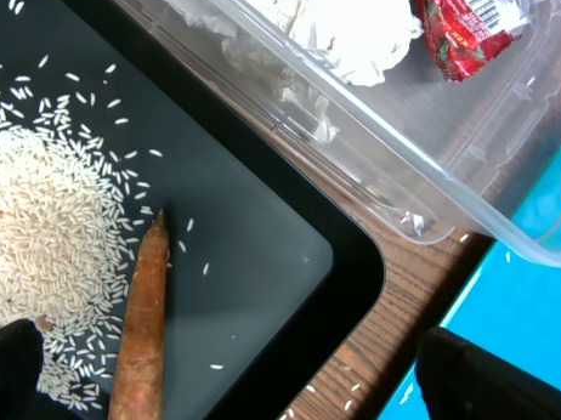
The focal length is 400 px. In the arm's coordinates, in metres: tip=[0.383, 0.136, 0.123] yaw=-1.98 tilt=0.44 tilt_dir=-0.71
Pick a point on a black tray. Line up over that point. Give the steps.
Black tray: pixel (262, 316)
Going straight down, the gripper lands at: (197, 253)
Gap right in the picture: about 0.038 m
Gap up in the picture: about -0.037 m
Picture right, in the arm's axes = (cos(yaw), sin(yaw)) = (cos(-1.98), sin(-1.98)) = (-0.398, -0.917)
Picture up, in the arm's axes = (-sin(yaw), cos(yaw)) = (0.917, -0.398)
Move = gap right * picture right + gap up * picture up = 0.038 * (-0.398, -0.917) + (-0.037) * (0.917, -0.398) = (-0.049, -0.020) m
Goal = tip + move = (0.383, 0.136) + (-0.049, -0.020) = (0.334, 0.116) m
Length of the move = sqrt((-0.049)^2 + (-0.020)^2) = 0.053 m
Lined up before moving (within 0.02 m)? 0.053 >= 0.02, so no
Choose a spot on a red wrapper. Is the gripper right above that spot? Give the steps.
Red wrapper: pixel (460, 6)
Going straight down, the gripper lands at: (197, 253)
Gap right in the picture: about 0.139 m
Gap up in the picture: about 0.137 m
Picture right, in the arm's axes = (cos(yaw), sin(yaw)) = (cos(-1.98), sin(-1.98)) = (-0.398, -0.917)
Picture up, in the arm's axes = (-sin(yaw), cos(yaw)) = (0.917, -0.398)
Move = gap right * picture right + gap up * picture up = 0.139 * (-0.398, -0.917) + 0.137 * (0.917, -0.398) = (0.070, -0.182) m
Goal = tip + move = (0.383, 0.136) + (0.070, -0.182) = (0.453, -0.046) m
Length of the move = sqrt(0.070^2 + (-0.182)^2) = 0.195 m
Lined up (within 0.02 m)? 0.195 >= 0.02, so no
